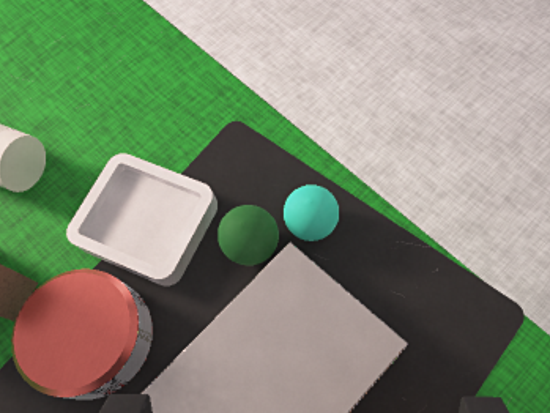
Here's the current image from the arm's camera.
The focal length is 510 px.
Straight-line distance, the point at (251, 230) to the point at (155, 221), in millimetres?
89
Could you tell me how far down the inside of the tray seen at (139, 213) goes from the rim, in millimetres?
10
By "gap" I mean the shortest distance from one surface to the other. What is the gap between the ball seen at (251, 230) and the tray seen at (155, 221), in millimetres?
18
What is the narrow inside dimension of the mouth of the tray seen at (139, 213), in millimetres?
63
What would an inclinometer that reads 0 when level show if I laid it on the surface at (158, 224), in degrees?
0
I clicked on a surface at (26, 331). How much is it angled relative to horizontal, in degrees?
0
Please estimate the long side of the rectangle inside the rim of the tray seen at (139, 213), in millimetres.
73
